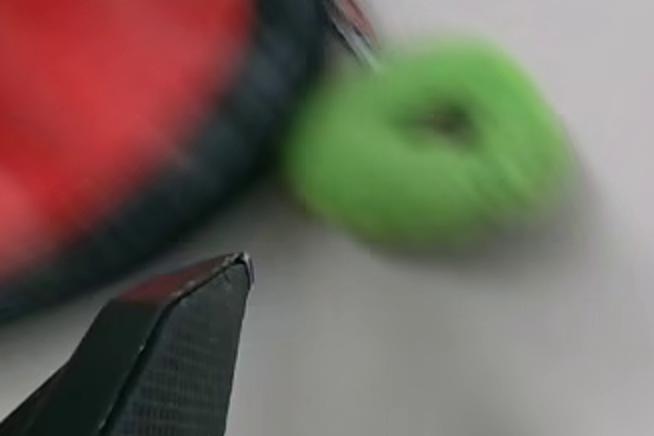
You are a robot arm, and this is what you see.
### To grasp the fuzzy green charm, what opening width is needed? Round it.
about 6 cm

